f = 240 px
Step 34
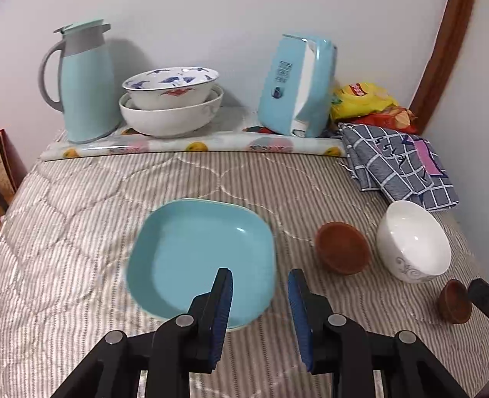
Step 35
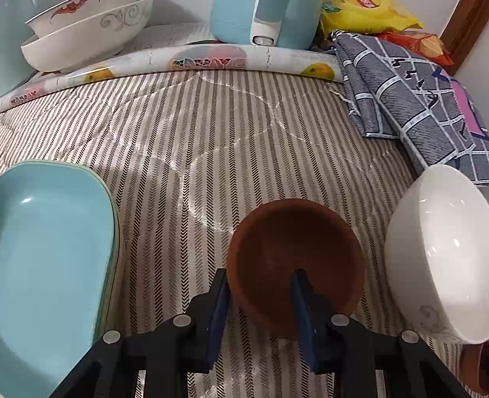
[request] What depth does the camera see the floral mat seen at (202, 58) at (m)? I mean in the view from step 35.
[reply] 0.208 metres
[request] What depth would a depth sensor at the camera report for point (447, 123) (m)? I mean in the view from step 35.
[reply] 0.200 metres
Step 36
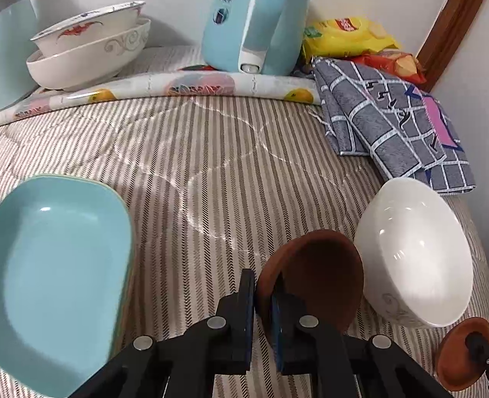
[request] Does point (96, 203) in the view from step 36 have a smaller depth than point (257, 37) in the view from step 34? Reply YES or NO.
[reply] YES
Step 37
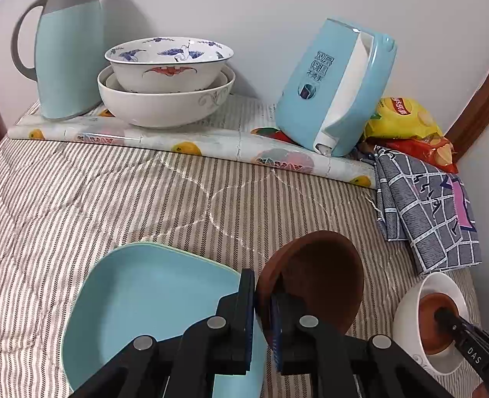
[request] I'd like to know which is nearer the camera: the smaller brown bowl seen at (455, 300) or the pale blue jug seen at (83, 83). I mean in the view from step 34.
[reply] The smaller brown bowl
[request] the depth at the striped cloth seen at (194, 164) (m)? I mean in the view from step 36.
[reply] 0.207 metres
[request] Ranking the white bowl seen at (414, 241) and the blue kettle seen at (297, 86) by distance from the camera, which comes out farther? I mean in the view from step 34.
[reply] The blue kettle
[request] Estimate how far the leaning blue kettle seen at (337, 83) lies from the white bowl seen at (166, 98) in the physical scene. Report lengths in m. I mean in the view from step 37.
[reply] 0.205 metres
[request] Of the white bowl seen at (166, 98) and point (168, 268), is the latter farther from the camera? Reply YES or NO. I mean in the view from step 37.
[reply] NO
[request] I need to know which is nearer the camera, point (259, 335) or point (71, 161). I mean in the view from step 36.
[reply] Point (259, 335)
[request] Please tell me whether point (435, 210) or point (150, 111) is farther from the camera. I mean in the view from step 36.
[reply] Point (150, 111)
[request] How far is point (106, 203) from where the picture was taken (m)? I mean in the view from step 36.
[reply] 0.138 metres
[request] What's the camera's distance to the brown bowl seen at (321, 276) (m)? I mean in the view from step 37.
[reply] 0.127 metres
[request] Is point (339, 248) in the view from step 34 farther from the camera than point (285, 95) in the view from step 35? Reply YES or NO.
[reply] YES
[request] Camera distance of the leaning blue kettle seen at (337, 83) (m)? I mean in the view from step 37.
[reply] 0.258 metres
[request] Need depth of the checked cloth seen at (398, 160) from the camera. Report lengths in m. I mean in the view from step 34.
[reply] 0.385 metres
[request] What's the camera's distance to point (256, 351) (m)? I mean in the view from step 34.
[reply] 0.193 metres
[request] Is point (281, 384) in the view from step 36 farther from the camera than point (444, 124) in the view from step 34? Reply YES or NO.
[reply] NO
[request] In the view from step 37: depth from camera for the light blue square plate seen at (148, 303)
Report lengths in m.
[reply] 0.165 metres
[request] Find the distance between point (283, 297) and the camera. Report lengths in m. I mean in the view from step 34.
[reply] 0.237 metres
